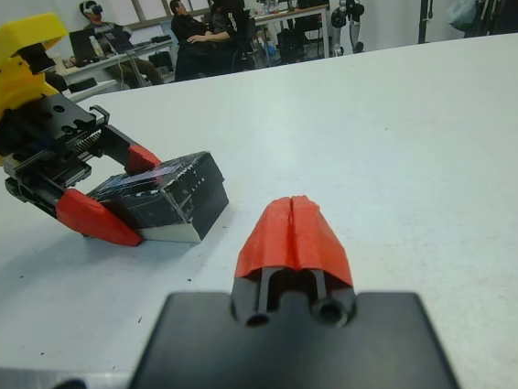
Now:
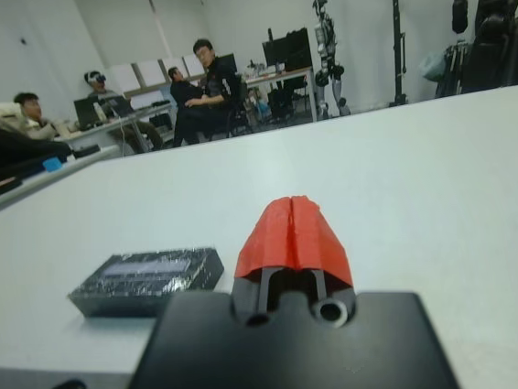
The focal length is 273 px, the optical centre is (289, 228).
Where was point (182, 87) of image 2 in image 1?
[184, 22]
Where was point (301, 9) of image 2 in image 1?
out of view
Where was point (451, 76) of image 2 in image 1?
[481, 25]
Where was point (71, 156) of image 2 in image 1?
[67, 90]
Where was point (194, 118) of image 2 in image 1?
[196, 57]
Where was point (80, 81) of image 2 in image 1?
[75, 12]
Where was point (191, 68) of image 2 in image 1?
[195, 1]
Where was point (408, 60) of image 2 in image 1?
[436, 4]
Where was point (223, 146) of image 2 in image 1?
[226, 82]
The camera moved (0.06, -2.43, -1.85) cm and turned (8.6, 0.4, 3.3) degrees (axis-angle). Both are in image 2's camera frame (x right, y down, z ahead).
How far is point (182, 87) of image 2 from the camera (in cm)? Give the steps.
Same point in image 1: (184, 22)
Lens distortion: small
With the camera's turn undone = (184, 22) rotated by (-8.6, -0.4, -3.3) degrees = (182, 85)
Shift in y = 85 - 87 = -2 px, too small to triangulate
Estimated depth: about 250.9 cm
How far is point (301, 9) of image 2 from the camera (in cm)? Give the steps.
Same point in image 1: out of view, so can't triangulate
Estimated depth: about 301.9 cm
